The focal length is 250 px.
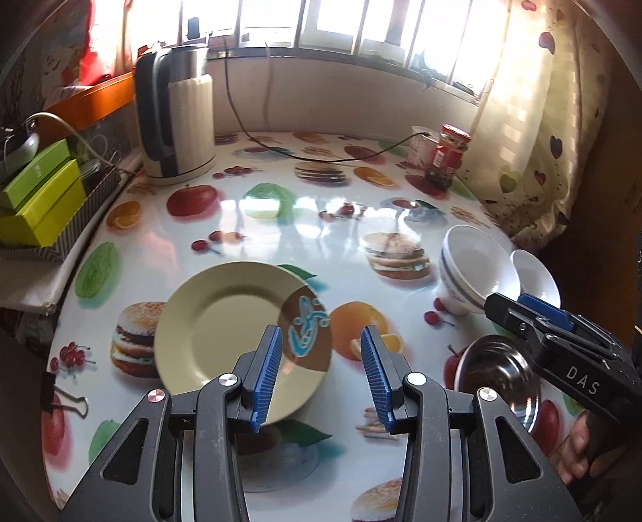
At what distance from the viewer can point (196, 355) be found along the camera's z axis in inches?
6.87

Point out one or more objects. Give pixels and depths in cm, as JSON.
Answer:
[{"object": "plates", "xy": [241, 333], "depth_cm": 19.4}]

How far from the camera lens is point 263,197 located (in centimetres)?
35.1

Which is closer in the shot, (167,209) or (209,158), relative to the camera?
(167,209)

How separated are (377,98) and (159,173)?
1.731 feet

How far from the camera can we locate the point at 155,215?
0.981 feet

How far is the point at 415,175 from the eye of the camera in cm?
48.8

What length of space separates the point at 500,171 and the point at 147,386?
793 millimetres

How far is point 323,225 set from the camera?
328mm

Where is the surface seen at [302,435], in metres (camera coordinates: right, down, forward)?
(-0.013, 0.135, 0.167)

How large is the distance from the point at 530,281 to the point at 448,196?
0.831ft

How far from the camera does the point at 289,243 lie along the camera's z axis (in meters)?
0.298

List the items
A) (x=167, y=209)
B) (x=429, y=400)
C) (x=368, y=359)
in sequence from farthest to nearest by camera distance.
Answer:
(x=167, y=209) → (x=368, y=359) → (x=429, y=400)

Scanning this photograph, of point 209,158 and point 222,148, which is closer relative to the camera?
point 209,158

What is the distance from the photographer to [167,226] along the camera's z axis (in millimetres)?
288

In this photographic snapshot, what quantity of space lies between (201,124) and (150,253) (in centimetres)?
22.7

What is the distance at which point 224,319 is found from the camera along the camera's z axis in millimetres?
200

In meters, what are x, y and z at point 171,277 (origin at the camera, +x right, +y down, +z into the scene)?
(-0.166, 0.009, 0.241)
